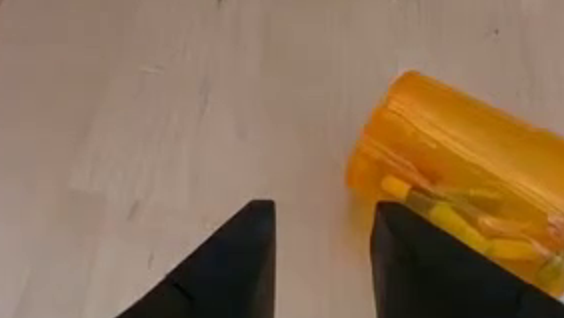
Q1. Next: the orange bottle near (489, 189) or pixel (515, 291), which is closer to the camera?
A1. pixel (515, 291)

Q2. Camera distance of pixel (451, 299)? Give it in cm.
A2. 7.3cm

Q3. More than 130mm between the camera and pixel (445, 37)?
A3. yes

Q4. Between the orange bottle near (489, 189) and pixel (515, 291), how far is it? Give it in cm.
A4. 8.7cm

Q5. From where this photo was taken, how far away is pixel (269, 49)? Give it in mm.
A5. 212mm

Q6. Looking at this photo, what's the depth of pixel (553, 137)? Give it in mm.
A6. 161mm

